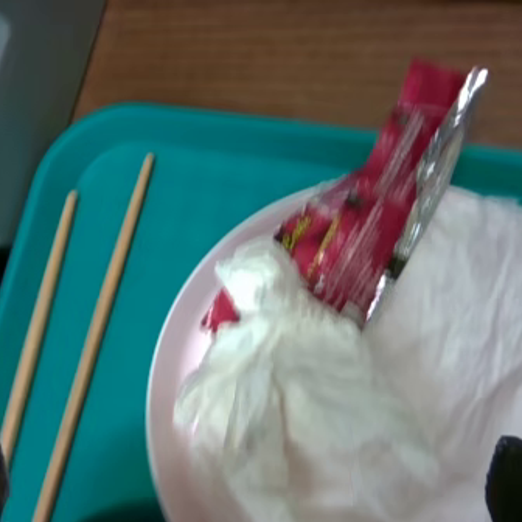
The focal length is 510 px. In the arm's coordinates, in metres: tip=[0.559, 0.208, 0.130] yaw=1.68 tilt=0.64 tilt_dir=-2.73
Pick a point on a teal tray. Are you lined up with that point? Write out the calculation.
Teal tray: at (236, 160)
Where the gripper would land if lowered straight down: (304, 413)
Gap right in the image ≈ -0.034 m
Gap up in the image ≈ 0.116 m
Image right, in the arm's axes = (cos(yaw), sin(yaw)) = (cos(1.68), sin(1.68)) = (-0.109, 0.994)
Image up, in the arm's axes = (-sin(yaw), cos(yaw)) = (-0.994, -0.109)
Move = gap right · image right + gap up · image up = -0.034 · (-0.109, 0.994) + 0.116 · (-0.994, -0.109) = (-0.112, -0.046) m
Target = tip + move = (0.559, 0.208) + (-0.112, -0.046) = (0.447, 0.162) m
Distance to move = √((-0.112)² + (-0.046)²) = 0.121 m
Lined up (within 0.02 m)? 0.121 ≥ 0.02, so no
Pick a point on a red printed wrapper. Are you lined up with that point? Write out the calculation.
Red printed wrapper: at (339, 235)
Where the gripper would land if lowered straight down: (304, 413)
Gap right in the image ≈ 0.015 m
Gap up in the image ≈ 0.068 m
Image right, in the arm's axes = (cos(yaw), sin(yaw)) = (cos(1.68), sin(1.68)) = (-0.109, 0.994)
Image up, in the arm's axes = (-sin(yaw), cos(yaw)) = (-0.994, -0.109)
Move = gap right · image right + gap up · image up = 0.015 · (-0.109, 0.994) + 0.068 · (-0.994, -0.109) = (-0.069, 0.007) m
Target = tip + move = (0.559, 0.208) + (-0.069, 0.007) = (0.490, 0.215) m
Distance to move = √((-0.069)² + 0.007²) = 0.069 m
Lined up (within 0.02 m)? 0.069 ≥ 0.02, so no
